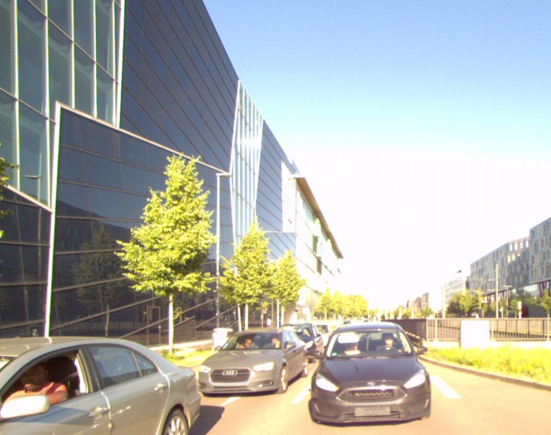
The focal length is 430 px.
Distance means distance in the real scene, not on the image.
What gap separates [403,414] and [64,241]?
1684 cm

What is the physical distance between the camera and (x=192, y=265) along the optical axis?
58.2 ft

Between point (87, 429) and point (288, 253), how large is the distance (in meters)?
33.6

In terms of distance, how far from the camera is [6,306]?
16013mm

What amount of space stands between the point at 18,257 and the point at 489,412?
625 inches

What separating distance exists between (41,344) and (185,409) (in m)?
14.0

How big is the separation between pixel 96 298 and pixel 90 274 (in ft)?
3.63

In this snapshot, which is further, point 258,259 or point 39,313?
point 258,259

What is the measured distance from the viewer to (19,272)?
1678 centimetres

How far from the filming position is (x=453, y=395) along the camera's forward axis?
26.3 ft

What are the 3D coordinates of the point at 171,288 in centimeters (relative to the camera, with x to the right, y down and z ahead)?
(-346, 258, 1627)

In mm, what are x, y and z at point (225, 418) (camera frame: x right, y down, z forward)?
(-875, 3522, 7519)

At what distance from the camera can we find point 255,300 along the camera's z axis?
25275 mm

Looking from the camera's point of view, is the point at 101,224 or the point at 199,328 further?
the point at 199,328

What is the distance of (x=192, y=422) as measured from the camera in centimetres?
526

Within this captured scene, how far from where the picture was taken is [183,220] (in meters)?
16.7

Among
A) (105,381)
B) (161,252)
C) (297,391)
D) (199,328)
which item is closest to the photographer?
(105,381)

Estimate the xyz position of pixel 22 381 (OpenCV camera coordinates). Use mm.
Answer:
(-1779, 1207, 3432)

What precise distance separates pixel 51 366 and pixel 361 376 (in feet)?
12.5

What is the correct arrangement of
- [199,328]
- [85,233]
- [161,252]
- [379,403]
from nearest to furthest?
[379,403] < [161,252] < [85,233] < [199,328]

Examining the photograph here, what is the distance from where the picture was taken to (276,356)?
375 inches

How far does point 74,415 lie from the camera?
3689mm

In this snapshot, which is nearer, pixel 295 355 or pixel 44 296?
pixel 295 355
